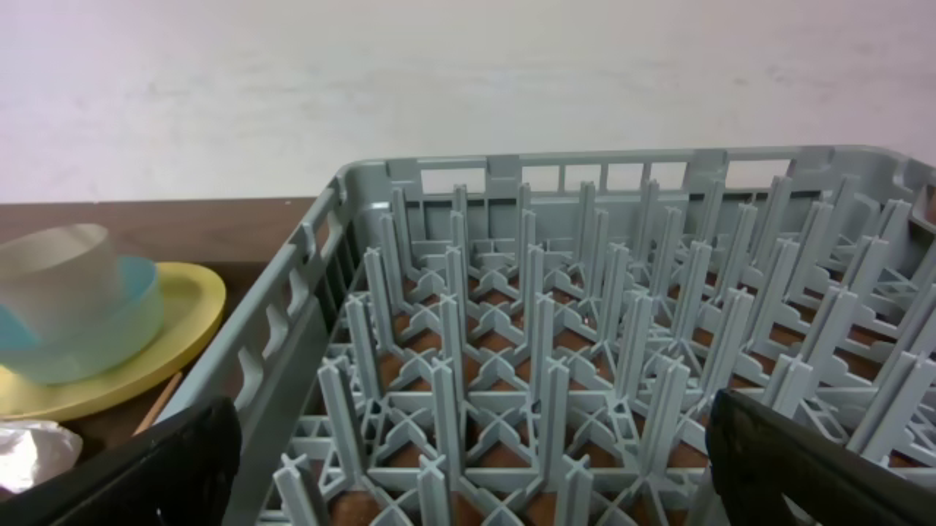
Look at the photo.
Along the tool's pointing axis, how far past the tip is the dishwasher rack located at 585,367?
7.3 inches more.
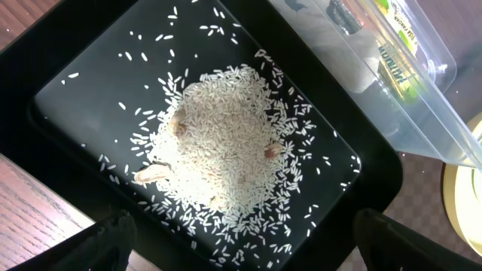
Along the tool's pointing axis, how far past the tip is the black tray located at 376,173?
4.9 inches more.
